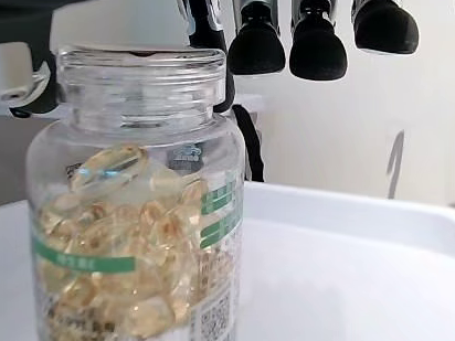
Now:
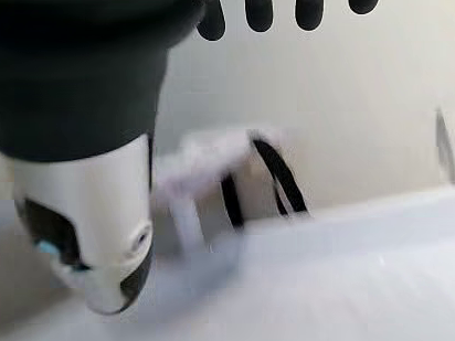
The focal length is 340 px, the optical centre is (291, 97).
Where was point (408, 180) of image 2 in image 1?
[357, 180]
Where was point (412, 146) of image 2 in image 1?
[371, 153]
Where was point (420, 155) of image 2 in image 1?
[375, 163]
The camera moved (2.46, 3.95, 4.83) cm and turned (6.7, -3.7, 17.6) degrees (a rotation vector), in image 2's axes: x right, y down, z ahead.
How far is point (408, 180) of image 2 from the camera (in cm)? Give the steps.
Same point in image 1: (357, 180)
Lens distortion: small
Corrected for the turn = (357, 180) rotated by (-6.7, 3.7, -17.6) degrees = (412, 196)
Disparity in y = 196 - 180 = 16 px
Pixels from centre = 196 - 97 = 99 px
Depth = (focal length * move down - pixels from centre * move ahead) / disparity = (340 * 3.95 - 99 * 4.83) / 16 = (1343 - 478.17) / 16 = 864.83 / 16 = 54.1 cm
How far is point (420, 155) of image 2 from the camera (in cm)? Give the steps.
Same point in image 1: (375, 163)
Lens distortion: small
Corrected for the turn = (375, 163) rotated by (-6.7, 3.7, -17.6) degrees = (424, 173)
Disparity in y = 173 - 155 = 18 px
Pixels from centre = 173 - 97 = 76 px
Depth = (focal length * move down - pixels from centre * move ahead) / disparity = (340 * 3.95 - 76 * 4.83) / 18 = (1343 - 367.08) / 18 = 975.92 / 18 = 54.2 cm
